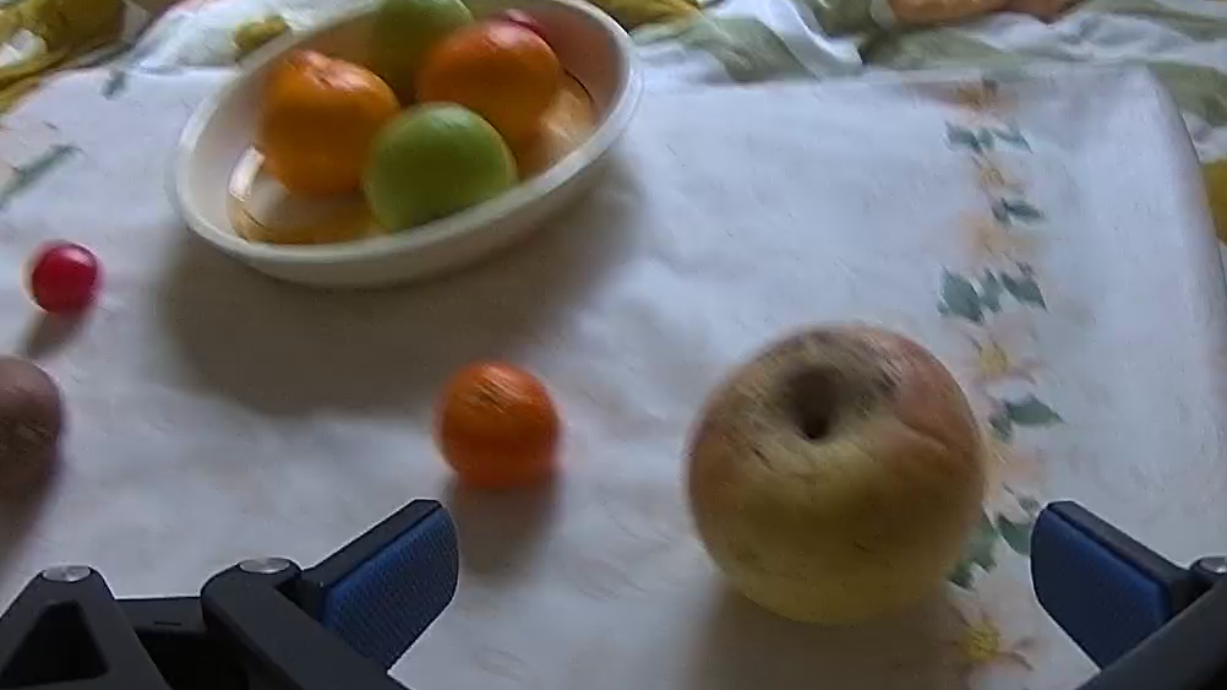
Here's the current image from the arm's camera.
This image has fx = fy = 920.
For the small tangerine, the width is 35 millimeters.
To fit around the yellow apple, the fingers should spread 66 millimeters.
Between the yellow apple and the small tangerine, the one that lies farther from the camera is the small tangerine.
